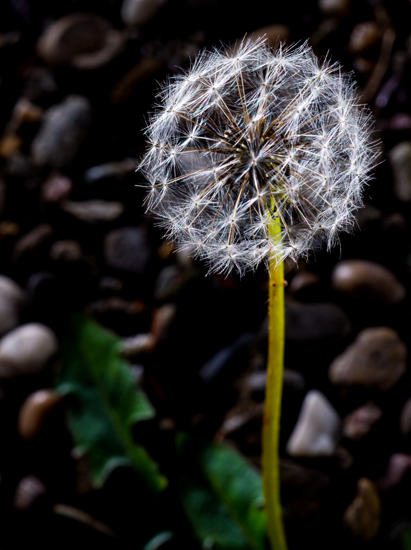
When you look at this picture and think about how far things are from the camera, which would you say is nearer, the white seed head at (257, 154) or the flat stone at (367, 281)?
the white seed head

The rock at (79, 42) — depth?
roughly 234 millimetres

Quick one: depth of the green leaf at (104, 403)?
roughly 185 millimetres

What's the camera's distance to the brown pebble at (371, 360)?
roughly 196 millimetres

